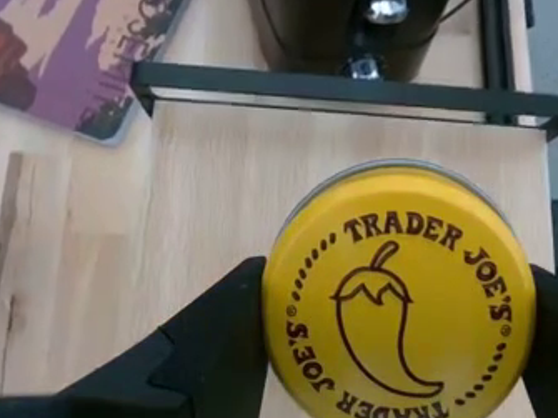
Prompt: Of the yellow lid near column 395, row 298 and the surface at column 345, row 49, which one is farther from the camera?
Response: Probably the surface at column 345, row 49.

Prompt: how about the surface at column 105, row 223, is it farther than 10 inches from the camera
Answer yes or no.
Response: yes

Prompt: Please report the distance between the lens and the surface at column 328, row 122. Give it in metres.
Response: Close to 0.262 metres.

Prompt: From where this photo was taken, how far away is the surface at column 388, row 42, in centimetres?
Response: Its depth is about 35.5 centimetres.

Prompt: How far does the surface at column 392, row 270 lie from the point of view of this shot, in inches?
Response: 3.3 inches from the camera.

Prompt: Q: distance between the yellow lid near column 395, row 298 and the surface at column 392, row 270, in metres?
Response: Looks like 0.005 metres.

